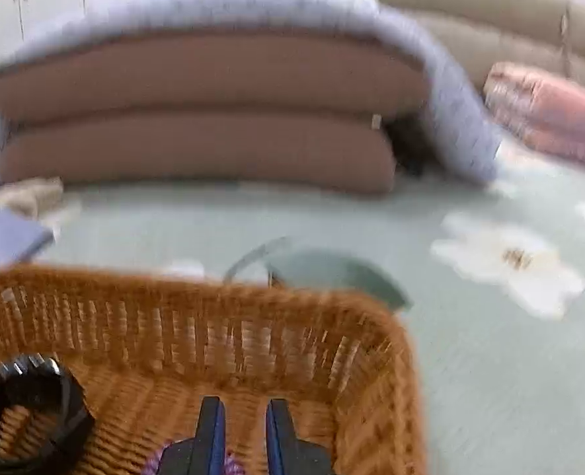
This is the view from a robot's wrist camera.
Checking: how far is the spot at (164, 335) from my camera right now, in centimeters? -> 23.0
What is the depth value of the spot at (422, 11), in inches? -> 51.1
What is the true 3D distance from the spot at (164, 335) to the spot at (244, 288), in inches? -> 2.3
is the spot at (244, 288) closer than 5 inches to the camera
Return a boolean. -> false
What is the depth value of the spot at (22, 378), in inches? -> 6.4
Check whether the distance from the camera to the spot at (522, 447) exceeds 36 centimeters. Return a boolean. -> false
